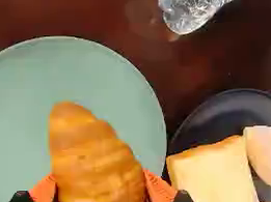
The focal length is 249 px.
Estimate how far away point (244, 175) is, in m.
0.336
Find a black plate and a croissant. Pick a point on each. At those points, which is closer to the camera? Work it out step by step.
Black plate: at (216, 117), depth ≈ 35.5 cm
Croissant: at (97, 185), depth ≈ 16.0 cm
Depths: 16.0 < 35.5
Answer: croissant
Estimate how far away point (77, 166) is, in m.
0.160
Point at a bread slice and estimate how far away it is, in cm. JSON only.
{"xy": [214, 183], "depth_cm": 32.5}
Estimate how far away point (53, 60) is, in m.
0.287
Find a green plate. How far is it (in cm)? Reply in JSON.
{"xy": [3, 107], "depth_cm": 28.2}
